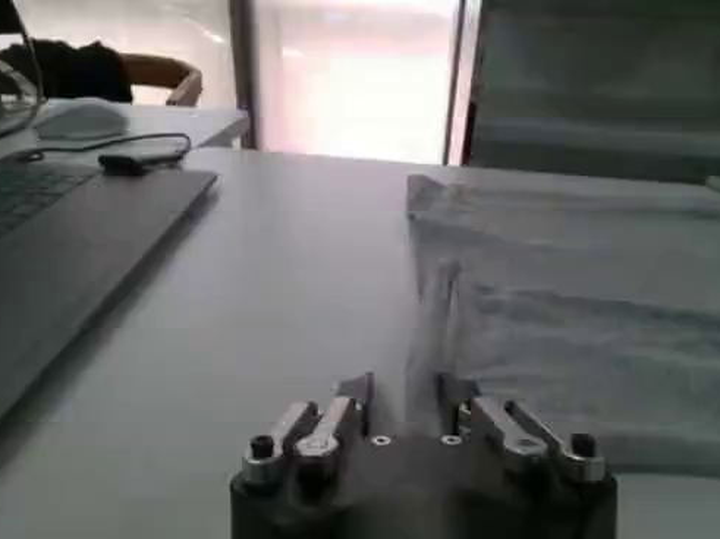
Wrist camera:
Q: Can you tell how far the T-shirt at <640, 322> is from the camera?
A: 27.9 centimetres.
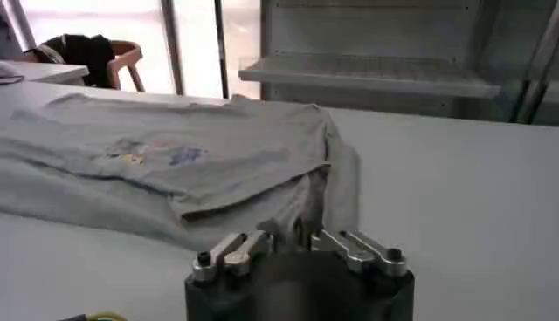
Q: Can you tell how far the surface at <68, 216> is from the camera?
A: 27.2 centimetres.
